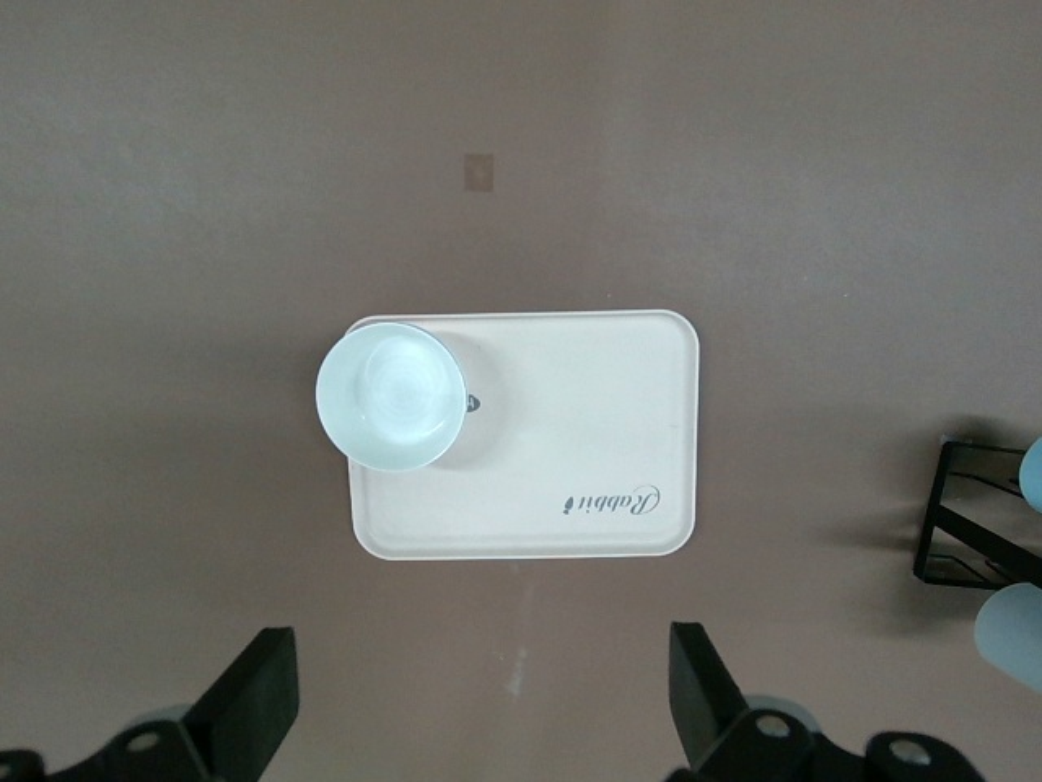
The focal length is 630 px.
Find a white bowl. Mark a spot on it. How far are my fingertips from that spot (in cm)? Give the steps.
Where the fingertips would meet: pixel (486, 636), depth: about 16.4 cm
White bowl: pixel (393, 386), depth: about 53.5 cm
Ahead = object depth - fingertip depth = 53.5 - 16.4 = 37.1 cm
Right of the fingertips: about -10.2 cm
Down from the fingertips: about -7.2 cm
Straight-line distance = sqrt(ahead^2 + right^2 + down^2) = sqrt(37.1^2 + (-10.2)^2 + (-7.2)^2) = 39.1 cm
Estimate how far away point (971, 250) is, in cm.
52.4
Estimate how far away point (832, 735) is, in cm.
60.6
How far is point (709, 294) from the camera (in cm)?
53.5
